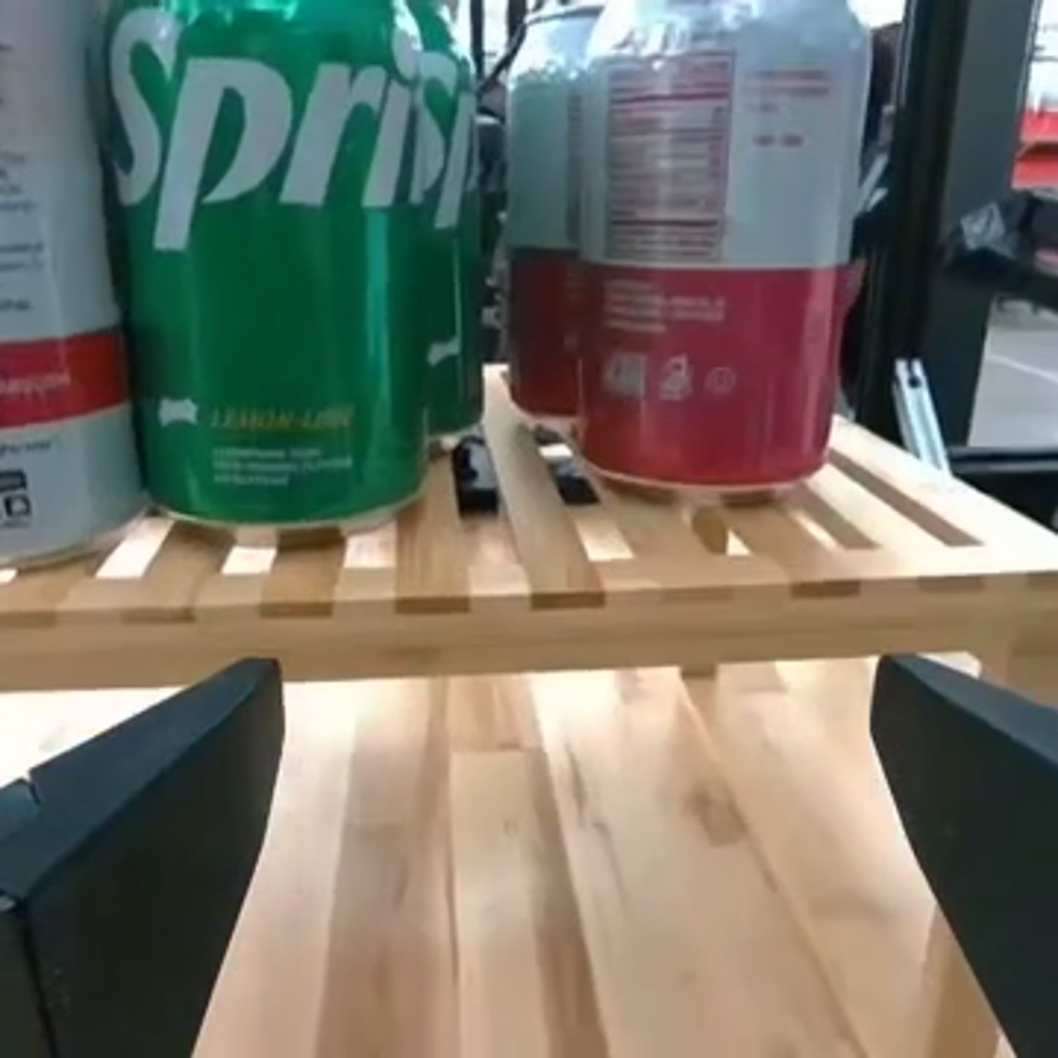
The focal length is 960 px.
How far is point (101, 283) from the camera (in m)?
0.198
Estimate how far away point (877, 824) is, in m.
0.389
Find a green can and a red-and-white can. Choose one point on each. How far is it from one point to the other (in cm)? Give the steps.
Green can: at (263, 86), depth ≈ 17.6 cm
Red-and-white can: at (724, 83), depth ≈ 20.2 cm
Gap in the image plane ≈ 9.3 cm
Depth gap = 20.2 - 17.6 = 2.6 cm
Straight-line distance = √(gap in the image plane² + depth gap²) = √(9.3² + 2.6²) = 9.7 cm
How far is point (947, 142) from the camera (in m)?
0.722
